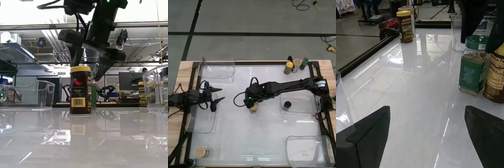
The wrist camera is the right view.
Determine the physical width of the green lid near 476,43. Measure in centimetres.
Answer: 3.3
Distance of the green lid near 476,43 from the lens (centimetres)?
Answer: 24.4
